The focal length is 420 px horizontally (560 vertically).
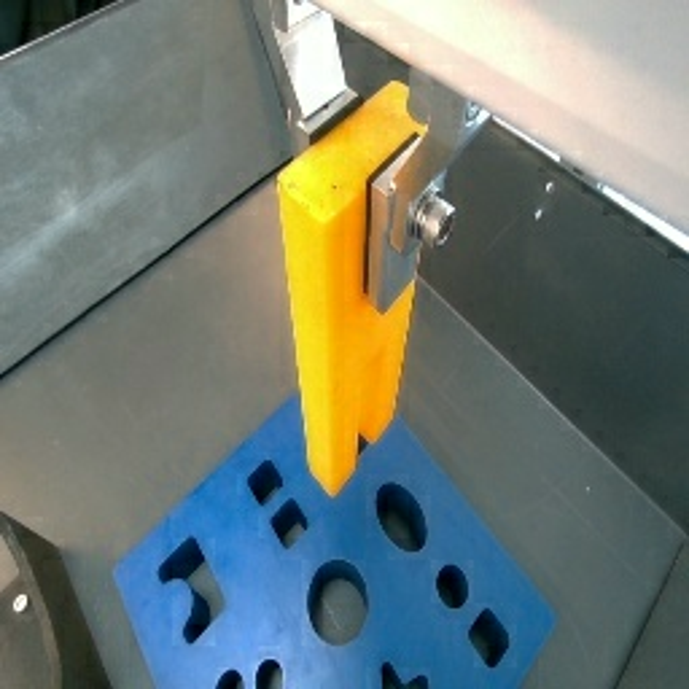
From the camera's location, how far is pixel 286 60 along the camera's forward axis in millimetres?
113

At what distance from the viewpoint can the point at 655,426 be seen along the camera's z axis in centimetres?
34.8

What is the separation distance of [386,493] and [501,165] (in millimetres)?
241

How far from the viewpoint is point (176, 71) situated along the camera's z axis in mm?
511

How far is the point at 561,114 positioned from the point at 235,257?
1.556 ft

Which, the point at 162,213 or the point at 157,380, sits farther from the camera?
the point at 162,213

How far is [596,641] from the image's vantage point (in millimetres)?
325

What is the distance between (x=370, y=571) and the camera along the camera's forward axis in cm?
30.5

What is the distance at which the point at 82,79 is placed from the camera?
0.466m

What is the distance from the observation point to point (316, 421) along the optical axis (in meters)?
0.189

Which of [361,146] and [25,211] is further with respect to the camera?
[25,211]

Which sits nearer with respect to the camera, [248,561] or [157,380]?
[248,561]

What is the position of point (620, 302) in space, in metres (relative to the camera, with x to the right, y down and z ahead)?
(0.230, -0.025, 0.337)

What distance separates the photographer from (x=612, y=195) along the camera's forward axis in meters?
0.327

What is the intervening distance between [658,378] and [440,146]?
33.4 cm

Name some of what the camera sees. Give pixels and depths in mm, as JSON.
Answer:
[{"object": "bar", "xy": [335, 324], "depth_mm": 142}]

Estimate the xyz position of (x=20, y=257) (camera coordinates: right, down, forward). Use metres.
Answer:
(-0.340, -0.070, 0.447)

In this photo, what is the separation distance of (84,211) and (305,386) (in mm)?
422
